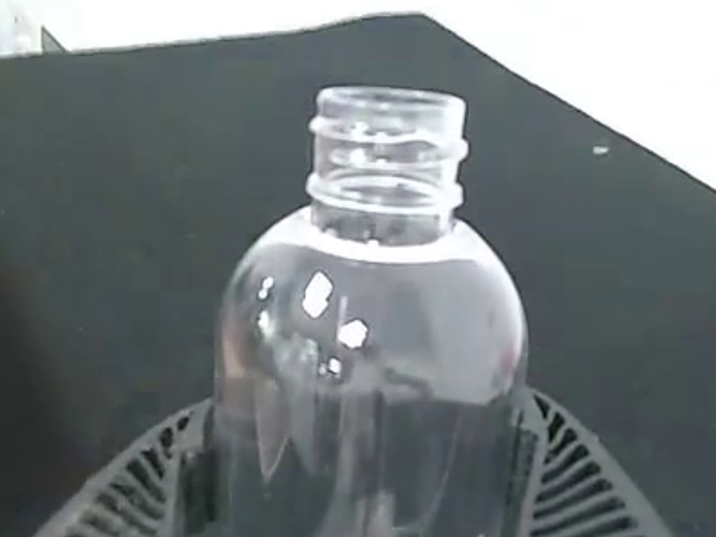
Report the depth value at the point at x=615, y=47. The camera is 539mm from the point at x=615, y=47.
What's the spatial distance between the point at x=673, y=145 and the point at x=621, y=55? My estimate is 69mm.
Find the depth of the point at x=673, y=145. Approximately 521mm.
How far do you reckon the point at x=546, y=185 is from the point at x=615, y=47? ~221mm
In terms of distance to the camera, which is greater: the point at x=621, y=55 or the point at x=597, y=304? I think the point at x=621, y=55.
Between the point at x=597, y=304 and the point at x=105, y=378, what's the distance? Close to 173mm.
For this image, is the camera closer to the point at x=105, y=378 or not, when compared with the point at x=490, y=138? Yes
